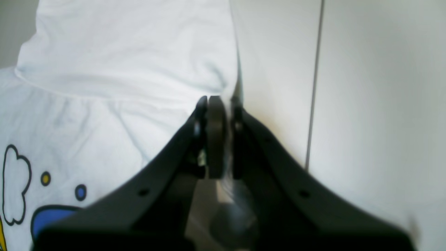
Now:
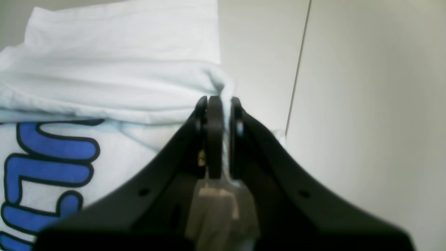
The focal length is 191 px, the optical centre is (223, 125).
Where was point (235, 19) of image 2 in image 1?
[216, 71]
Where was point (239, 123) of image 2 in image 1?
on the gripper
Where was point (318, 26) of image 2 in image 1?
[339, 58]
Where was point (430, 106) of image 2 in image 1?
out of view
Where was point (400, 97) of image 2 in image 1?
out of view
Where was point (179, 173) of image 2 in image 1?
on the gripper
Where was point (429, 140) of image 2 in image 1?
out of view
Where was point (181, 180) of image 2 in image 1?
on the gripper
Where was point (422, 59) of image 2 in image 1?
out of view
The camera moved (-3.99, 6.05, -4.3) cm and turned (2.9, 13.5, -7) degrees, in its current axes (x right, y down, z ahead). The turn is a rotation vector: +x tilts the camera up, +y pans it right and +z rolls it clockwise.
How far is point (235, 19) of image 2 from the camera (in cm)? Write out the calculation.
Same point in image 1: (216, 71)
Lens distortion: small
Corrected for the turn = (216, 71) rotated by (-2.9, -13.5, 7) degrees = (177, 76)
Disparity in x = 177 − 235 = -58 px
Pixels from centre = 177 − 223 = -46 px
Depth = (focal length × move right − pixels from centre × move ahead) / disparity = (191 × (-3.99) − (-46) × (-4.3)) / (-58) = (-762.09 − 197.8) / (-58) = -959.89 / (-58) = 16.5 cm
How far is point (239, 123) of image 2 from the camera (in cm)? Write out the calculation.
Same point in image 1: it moves with the camera, so can't triangulate
Depth ≈ 9.6 cm
